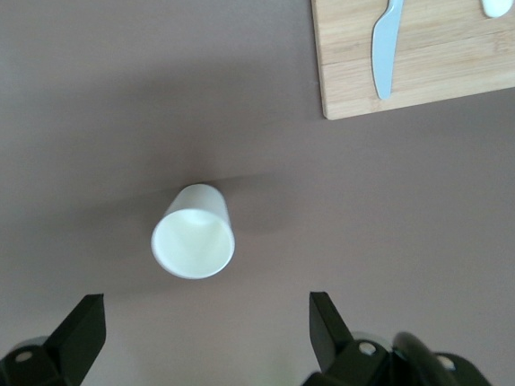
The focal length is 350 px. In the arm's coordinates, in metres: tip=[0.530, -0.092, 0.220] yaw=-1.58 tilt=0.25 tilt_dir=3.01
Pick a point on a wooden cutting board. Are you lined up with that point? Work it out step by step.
Wooden cutting board: pixel (456, 53)
Spot straight below the gripper: (224, 151)
Gap right in the image ≈ 0.222 m
Gap up in the image ≈ 0.101 m
Image right, in the arm's axes = (cos(yaw), sin(yaw)) = (cos(-1.58), sin(-1.58)) = (-0.009, -1.000)
Image up, in the arm's axes = (-sin(yaw), cos(yaw)) = (1.000, -0.009)
Move = gap right × image right + gap up × image up = 0.222 × (-0.009, -1.000) + 0.101 × (1.000, -0.009) = (0.099, -0.223) m
New position = tip + move = (0.530, -0.092) + (0.099, -0.223) = (0.629, -0.315) m
Distance to move = √(0.099² + (-0.223)²) = 0.244 m
Lined up (within 0.02 m)? 0.244 ≥ 0.02, so no
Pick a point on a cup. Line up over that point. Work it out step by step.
Cup: pixel (198, 208)
Spot straight below the gripper: (224, 151)
Gap right in the image ≈ -0.021 m
Gap up in the image ≈ -0.030 m
Image right, in the arm's axes = (cos(yaw), sin(yaw)) = (cos(-1.58), sin(-1.58)) = (-0.009, -1.000)
Image up, in the arm's axes = (-sin(yaw), cos(yaw)) = (1.000, -0.009)
Move = gap right × image right + gap up × image up = -0.021 × (-0.009, -1.000) + (-0.030) × (1.000, -0.009) = (-0.030, 0.021) m
New position = tip + move = (0.530, -0.092) + (-0.030, 0.021) = (0.500, -0.071) m
Distance to move = √((-0.030)² + 0.021²) = 0.037 m
Lined up to begin with (within 0.02 m)? 0.037 ≥ 0.02, so no
